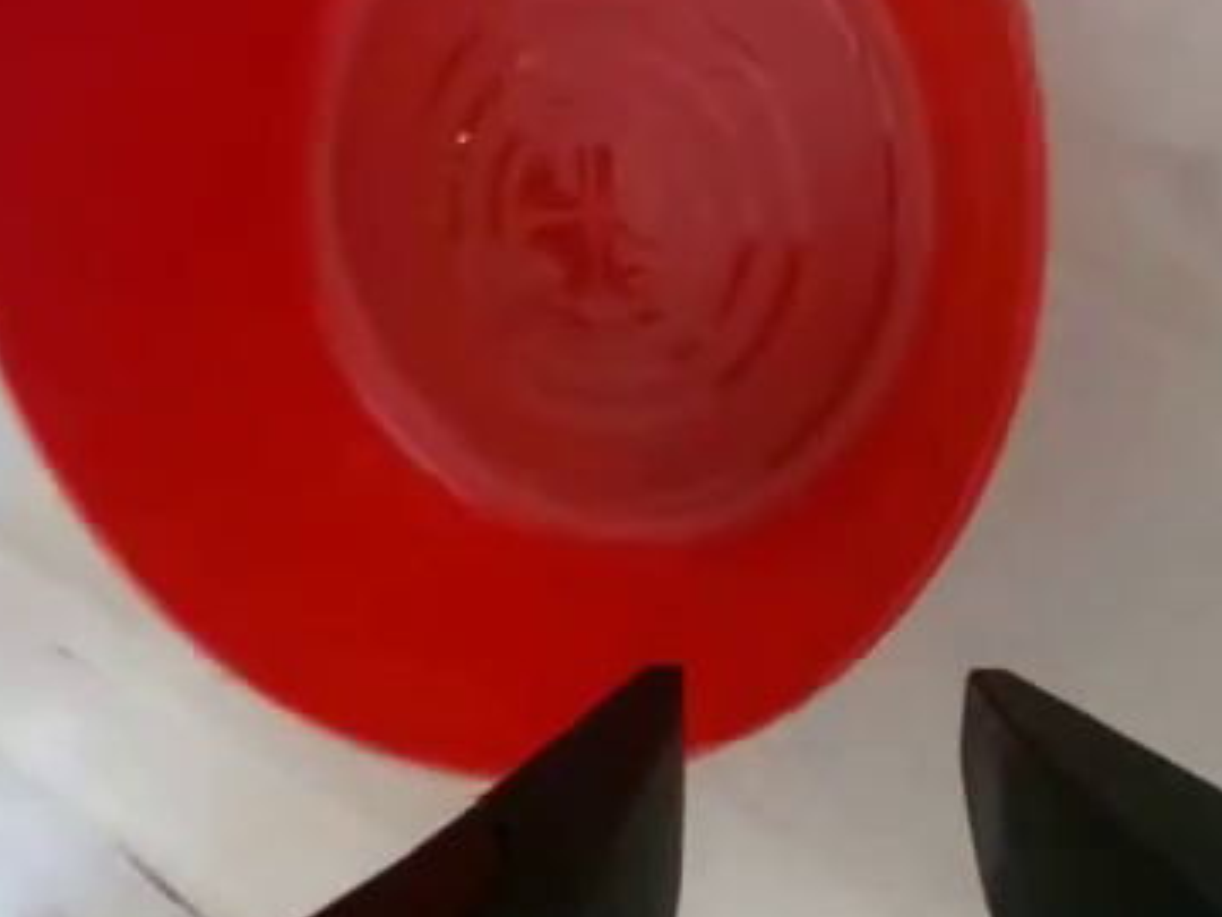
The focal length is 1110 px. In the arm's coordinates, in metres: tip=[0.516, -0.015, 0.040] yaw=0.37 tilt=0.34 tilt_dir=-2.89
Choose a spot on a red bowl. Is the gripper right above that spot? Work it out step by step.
Red bowl: pixel (507, 229)
Where the gripper would land: (929, 573)
Gap right in the picture ≈ -0.062 m
Gap up in the picture ≈ 0.045 m
Picture right, in the arm's axes = (cos(yaw), sin(yaw)) = (cos(0.37), sin(0.37)) = (0.932, 0.362)
Picture up, in the arm's axes = (-sin(yaw), cos(yaw)) = (-0.362, 0.932)
Move = gap right × picture right + gap up × picture up = -0.062 × (0.932, 0.362) + 0.045 × (-0.362, 0.932) = (-0.074, 0.019) m
Goal = tip + move = (0.516, -0.015) + (-0.074, 0.019) = (0.442, 0.004) m
Length of the move = √((-0.074)² + 0.019²) = 0.076 m
Lined up (within 0.02 m)? 0.076 ≥ 0.02, so no
